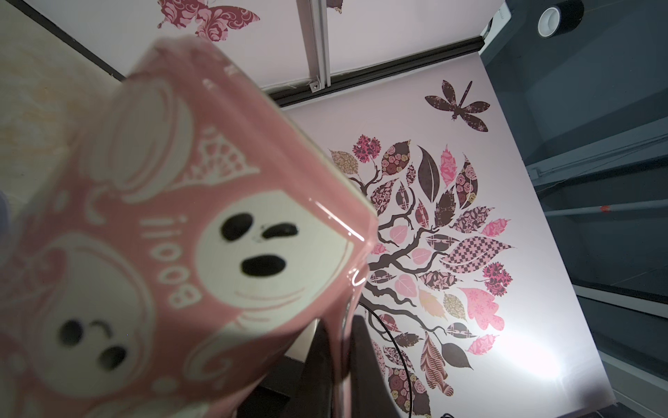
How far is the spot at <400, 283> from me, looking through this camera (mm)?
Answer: Roughly 675 mm
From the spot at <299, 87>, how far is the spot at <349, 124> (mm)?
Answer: Roughly 190 mm
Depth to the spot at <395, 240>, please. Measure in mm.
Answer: Roughly 693 mm
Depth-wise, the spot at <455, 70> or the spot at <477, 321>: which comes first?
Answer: The spot at <477, 321>
